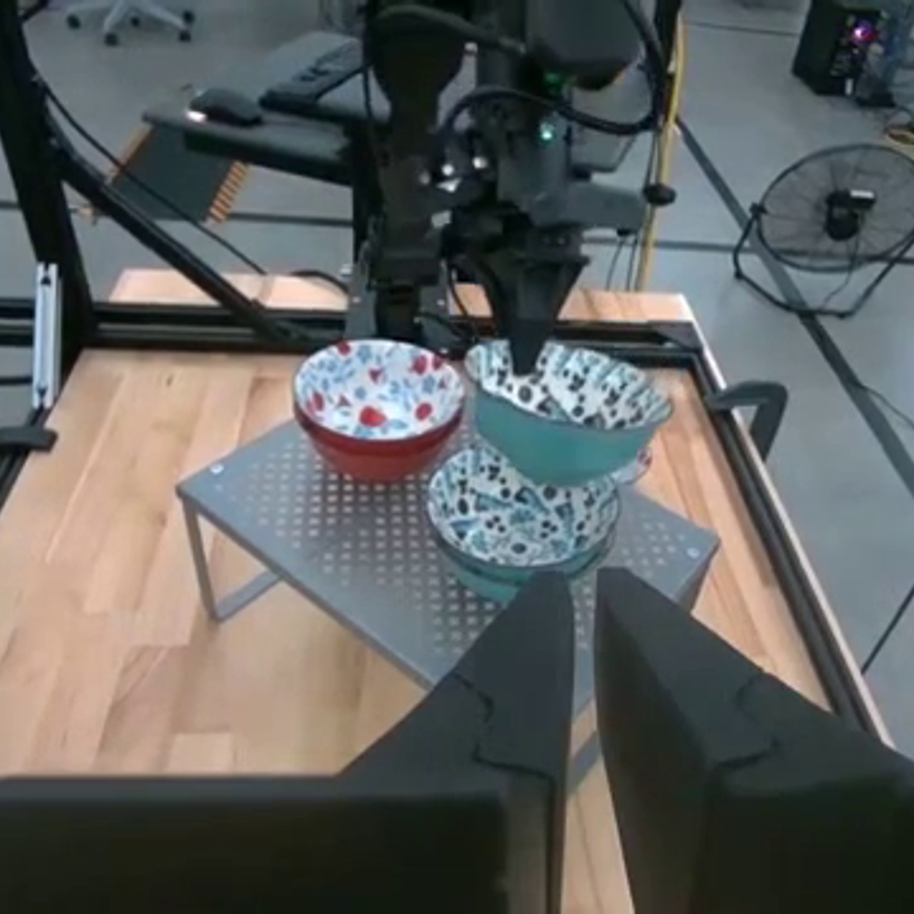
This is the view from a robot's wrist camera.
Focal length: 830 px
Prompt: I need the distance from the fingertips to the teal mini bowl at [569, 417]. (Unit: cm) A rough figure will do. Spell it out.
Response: Forty centimetres.

